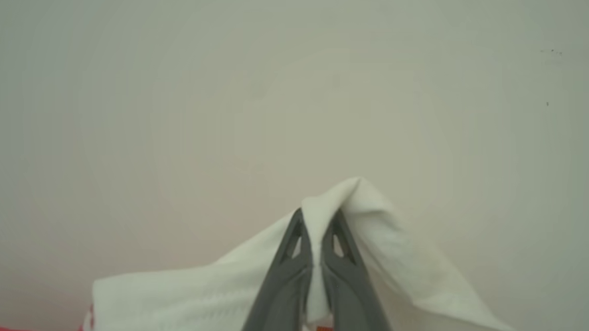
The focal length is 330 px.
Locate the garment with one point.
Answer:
[188, 320]

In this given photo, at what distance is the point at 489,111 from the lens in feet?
0.632

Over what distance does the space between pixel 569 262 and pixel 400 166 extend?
106mm

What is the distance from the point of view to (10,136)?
249mm

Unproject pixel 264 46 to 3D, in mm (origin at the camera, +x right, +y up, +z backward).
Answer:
(-17, 71, -210)

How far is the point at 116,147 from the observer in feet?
0.742

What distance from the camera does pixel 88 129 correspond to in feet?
0.758

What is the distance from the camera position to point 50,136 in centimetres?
24.0

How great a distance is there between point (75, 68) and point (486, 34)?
0.852ft

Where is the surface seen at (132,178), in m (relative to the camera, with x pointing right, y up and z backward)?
(-0.105, -0.009, -0.224)

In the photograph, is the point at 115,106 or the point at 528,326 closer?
the point at 528,326

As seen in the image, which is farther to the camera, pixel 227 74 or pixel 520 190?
pixel 227 74

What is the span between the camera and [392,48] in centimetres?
20.8

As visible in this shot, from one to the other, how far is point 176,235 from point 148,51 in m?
0.116

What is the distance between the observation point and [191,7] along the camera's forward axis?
228 millimetres

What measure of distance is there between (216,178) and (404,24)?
15.0 centimetres

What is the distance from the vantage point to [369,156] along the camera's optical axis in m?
0.186
